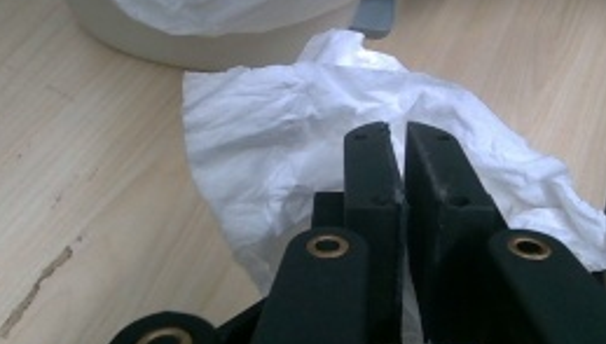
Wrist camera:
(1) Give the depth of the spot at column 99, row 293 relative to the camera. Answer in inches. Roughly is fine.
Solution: 10 inches
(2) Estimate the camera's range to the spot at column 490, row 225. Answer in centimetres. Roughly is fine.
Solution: 8 centimetres
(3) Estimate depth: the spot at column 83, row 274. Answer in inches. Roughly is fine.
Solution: 11 inches
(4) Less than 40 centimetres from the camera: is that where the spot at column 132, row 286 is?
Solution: yep
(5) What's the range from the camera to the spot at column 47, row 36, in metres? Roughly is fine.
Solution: 0.32 metres
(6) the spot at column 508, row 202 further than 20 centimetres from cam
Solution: nope
